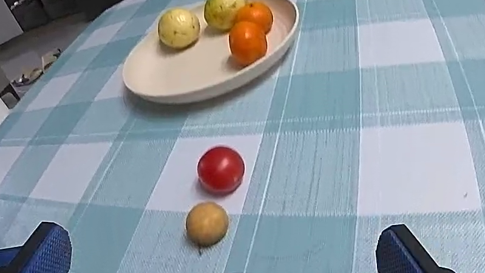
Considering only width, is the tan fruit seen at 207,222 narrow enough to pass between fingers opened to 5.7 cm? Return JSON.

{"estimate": true}

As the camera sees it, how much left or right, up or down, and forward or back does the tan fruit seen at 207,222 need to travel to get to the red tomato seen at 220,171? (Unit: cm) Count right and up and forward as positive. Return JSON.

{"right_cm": 0.8, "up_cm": 2.8, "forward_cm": 2.5}

